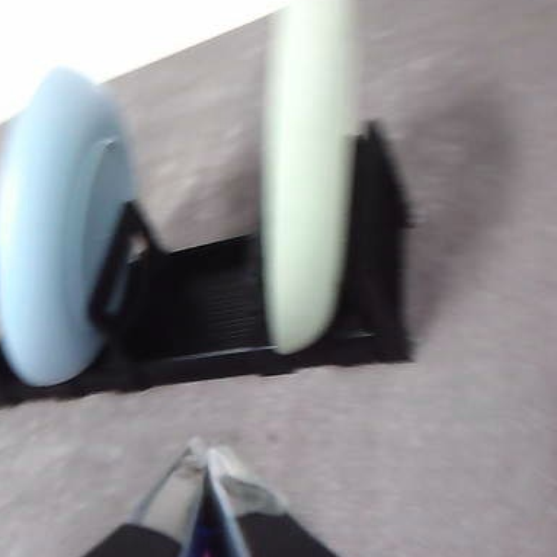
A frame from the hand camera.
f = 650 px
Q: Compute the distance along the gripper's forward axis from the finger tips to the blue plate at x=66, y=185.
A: Approx. 23.1 centimeters.
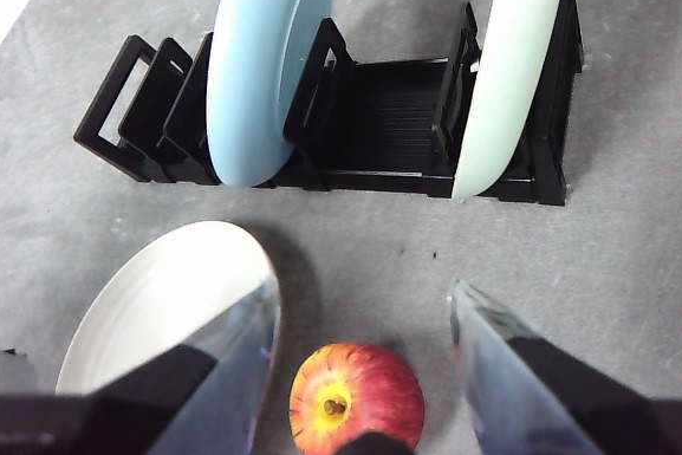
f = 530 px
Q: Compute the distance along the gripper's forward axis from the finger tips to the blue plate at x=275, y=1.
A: Approx. 19.5 centimeters.
